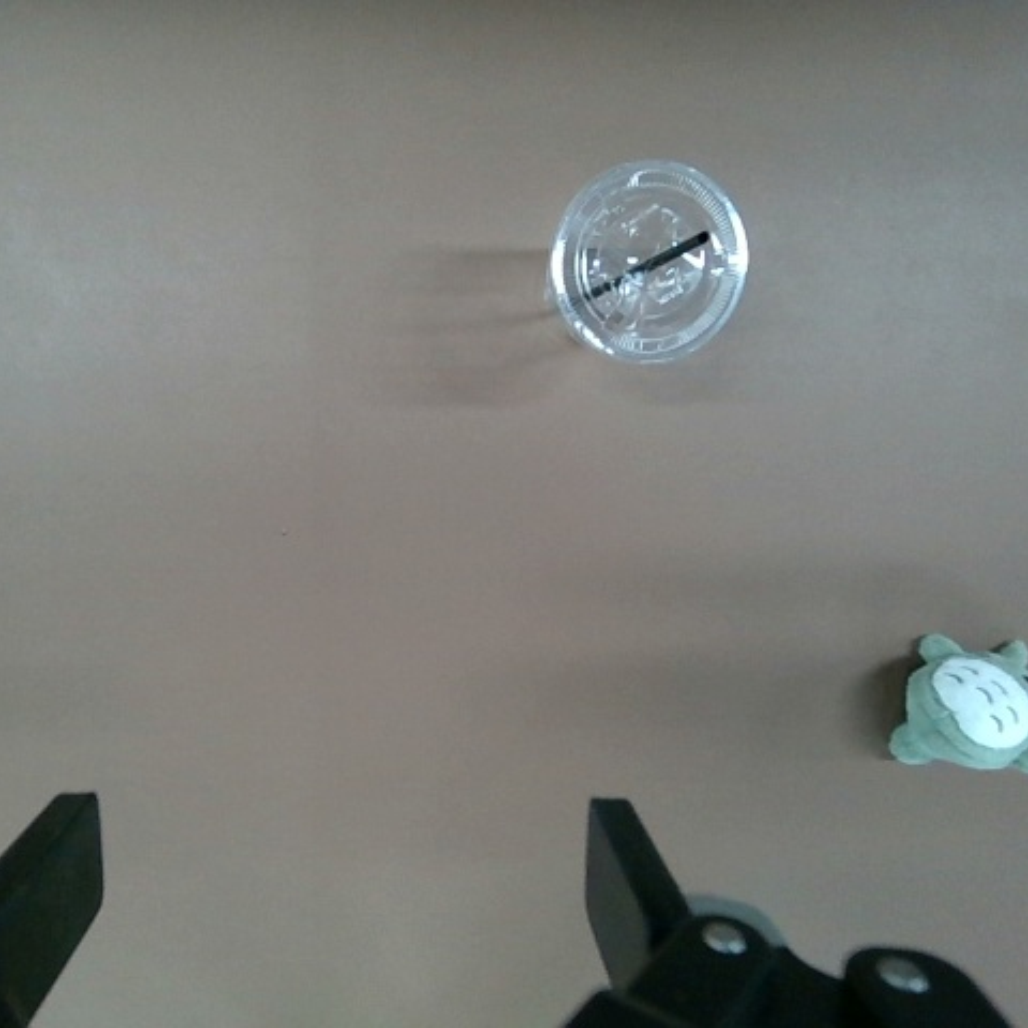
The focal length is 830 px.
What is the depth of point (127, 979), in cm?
63.4
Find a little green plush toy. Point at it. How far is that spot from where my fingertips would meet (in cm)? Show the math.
Where the fingertips would meet: pixel (353, 819), depth ≈ 16.4 cm
Little green plush toy: pixel (981, 712), depth ≈ 52.6 cm
Ahead = object depth - fingertip depth = 52.6 - 16.4 = 36.2 cm
Right of the fingertips ≈ 37.9 cm
Down from the fingertips ≈ 6.5 cm
Straight-line distance = sqrt(ahead^2 + right^2 + down^2) = sqrt(36.2^2 + 37.9^2 + 6.5^2) = 52.8 cm
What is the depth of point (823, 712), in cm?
59.6
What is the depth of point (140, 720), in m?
0.601
